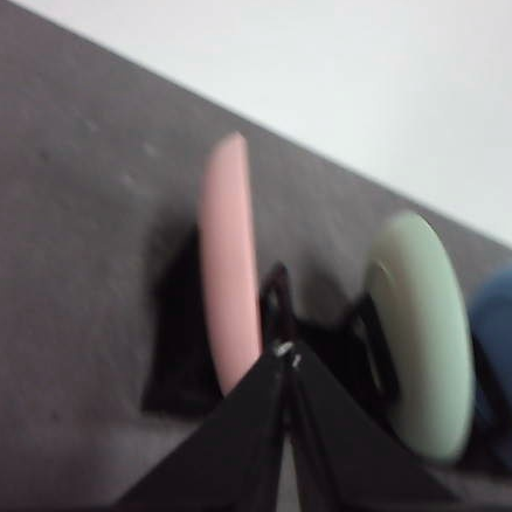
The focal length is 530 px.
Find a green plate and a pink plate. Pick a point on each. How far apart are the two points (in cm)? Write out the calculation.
Green plate: at (423, 331), depth ≈ 35.0 cm
Pink plate: at (229, 261), depth ≈ 27.8 cm
Gap in the image plane ≈ 13.0 cm
Depth gap = 35.0 - 27.8 = 7.2 cm
Straight-line distance = √(gap in the image plane² + depth gap²) = √(13.0² + 7.2²) = 14.9 cm
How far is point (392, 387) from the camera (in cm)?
40.5
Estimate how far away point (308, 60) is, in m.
0.744
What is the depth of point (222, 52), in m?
0.726
